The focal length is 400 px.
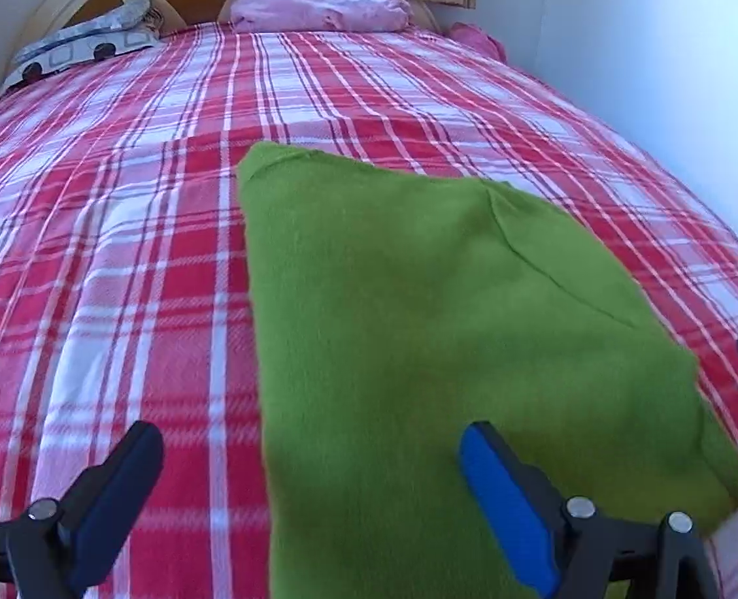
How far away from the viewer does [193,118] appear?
414 millimetres

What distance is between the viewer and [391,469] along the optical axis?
0.387 ft

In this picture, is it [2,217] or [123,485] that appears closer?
[123,485]

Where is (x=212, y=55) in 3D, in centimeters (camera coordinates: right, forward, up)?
(-32.3, 71.6, 54.8)

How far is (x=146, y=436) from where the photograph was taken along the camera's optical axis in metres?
0.089

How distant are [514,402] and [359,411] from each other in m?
0.059

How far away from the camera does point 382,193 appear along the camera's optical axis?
0.778 feet

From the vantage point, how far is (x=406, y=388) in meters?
0.140

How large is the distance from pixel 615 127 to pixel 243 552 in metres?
1.840

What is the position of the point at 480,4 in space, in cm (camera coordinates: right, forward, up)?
(57.7, 145.0, 136.6)

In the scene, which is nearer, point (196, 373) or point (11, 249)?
point (196, 373)

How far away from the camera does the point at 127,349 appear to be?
181 mm

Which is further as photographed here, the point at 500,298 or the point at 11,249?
the point at 11,249

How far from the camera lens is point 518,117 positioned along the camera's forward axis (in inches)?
19.02

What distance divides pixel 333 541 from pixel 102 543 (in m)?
0.068

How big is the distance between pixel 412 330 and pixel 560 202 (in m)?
0.256

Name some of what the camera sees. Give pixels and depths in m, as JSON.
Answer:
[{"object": "bedspread", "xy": [60, 275], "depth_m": 0.216}]

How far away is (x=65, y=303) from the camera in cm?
19.9
